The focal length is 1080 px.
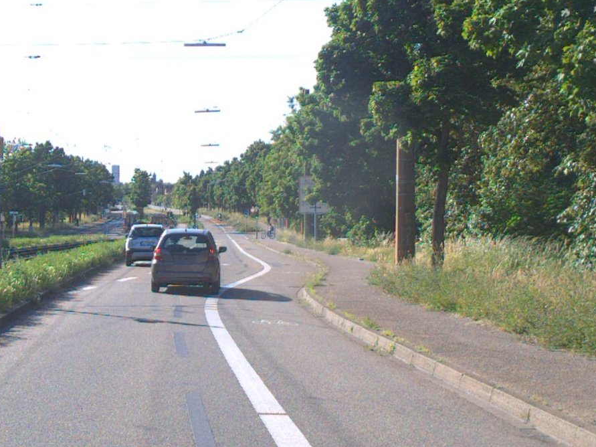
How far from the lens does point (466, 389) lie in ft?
36.8

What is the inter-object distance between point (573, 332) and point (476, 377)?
241cm

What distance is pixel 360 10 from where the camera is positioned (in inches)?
948

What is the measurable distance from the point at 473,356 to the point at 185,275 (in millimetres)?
13296

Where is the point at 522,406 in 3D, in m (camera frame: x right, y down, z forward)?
(1.95, 1.52, 9.70)

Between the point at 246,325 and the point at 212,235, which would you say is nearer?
the point at 246,325

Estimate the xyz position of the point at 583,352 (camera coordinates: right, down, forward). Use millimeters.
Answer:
(3240, 1416, 12807)

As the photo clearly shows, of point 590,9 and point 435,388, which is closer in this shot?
point 435,388

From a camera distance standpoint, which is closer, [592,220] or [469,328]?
[469,328]

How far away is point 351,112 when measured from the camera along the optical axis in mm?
25892

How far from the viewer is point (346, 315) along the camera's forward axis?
1889 centimetres

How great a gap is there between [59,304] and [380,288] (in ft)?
28.0

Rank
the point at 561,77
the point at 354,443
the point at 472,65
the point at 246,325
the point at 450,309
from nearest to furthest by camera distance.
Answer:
the point at 354,443
the point at 561,77
the point at 246,325
the point at 450,309
the point at 472,65

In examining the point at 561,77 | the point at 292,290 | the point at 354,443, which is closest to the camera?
the point at 354,443

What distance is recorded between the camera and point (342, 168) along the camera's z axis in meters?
62.2

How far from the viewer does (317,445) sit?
785 centimetres

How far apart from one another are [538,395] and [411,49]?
62.5ft

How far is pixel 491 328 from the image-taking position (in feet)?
53.0

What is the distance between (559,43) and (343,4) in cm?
1160

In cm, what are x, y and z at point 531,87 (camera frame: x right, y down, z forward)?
(555, -312, 2672)

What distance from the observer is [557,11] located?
1431 centimetres

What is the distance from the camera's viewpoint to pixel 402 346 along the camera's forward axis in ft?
46.2

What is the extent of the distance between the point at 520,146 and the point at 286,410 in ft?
69.3
